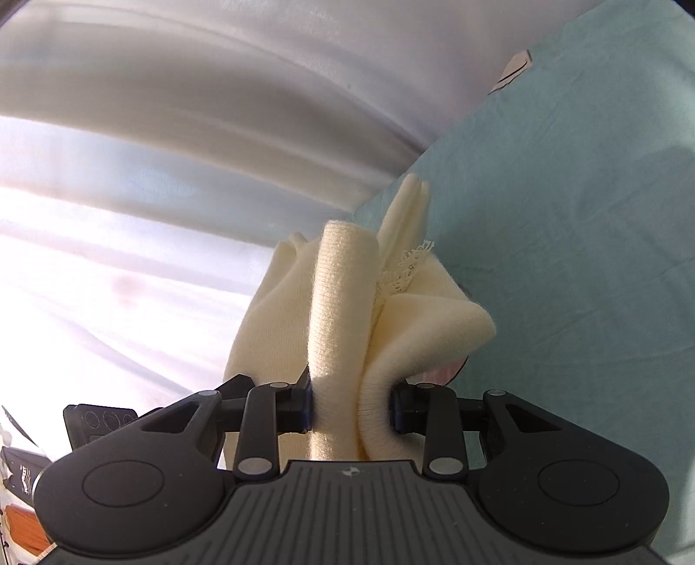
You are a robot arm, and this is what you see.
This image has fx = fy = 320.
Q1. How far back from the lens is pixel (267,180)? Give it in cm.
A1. approximately 47.4 cm

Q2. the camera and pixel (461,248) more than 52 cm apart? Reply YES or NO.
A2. NO

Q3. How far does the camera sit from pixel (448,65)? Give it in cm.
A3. approximately 31.4 cm

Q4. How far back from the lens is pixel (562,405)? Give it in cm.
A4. approximately 13.2 cm

